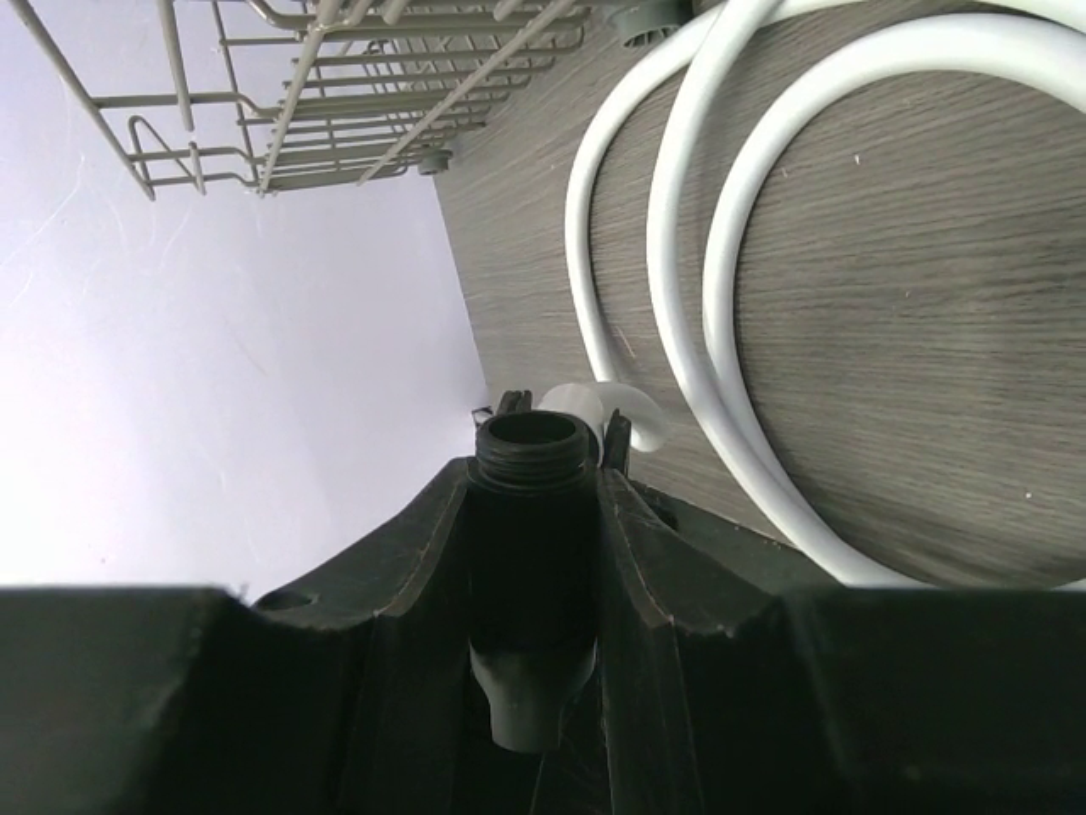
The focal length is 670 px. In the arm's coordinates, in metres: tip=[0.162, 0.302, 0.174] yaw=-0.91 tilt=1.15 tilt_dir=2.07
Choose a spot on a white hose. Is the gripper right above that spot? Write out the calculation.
White hose: pixel (1039, 55)
Where the gripper would land: (1008, 326)
Error right in the image ≈ -0.020 m, ignoring height (the point only appears right of the landing spot because of the viewpoint)
Error up in the image ≈ 0.070 m
Image right, in the arm's axes = (cos(yaw), sin(yaw)) = (cos(-0.91), sin(-0.91)) = (0.614, -0.790)
Image up, in the arm's axes = (-sin(yaw), cos(yaw)) = (0.790, 0.614)
Move = error right × image right + error up × image up = -0.020 × (0.614, -0.790) + 0.070 × (0.790, 0.614) = (0.043, 0.059) m
New position = tip + move = (0.162, 0.302) + (0.043, 0.059) = (0.205, 0.361) m
Length of the move = √(0.043² + 0.059²) = 0.073 m
Lined up (within 0.02 m)? 0.073 ≥ 0.02, so no
